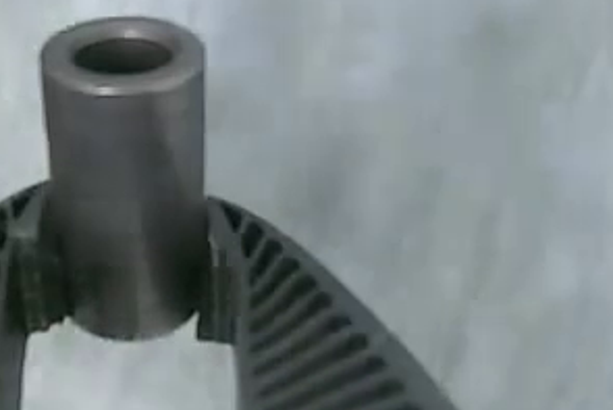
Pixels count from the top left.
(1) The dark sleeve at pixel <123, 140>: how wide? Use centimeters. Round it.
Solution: About 2 cm.
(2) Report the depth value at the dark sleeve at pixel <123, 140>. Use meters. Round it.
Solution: About 0.10 m.
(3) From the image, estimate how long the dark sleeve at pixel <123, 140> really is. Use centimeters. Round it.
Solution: About 4 cm.
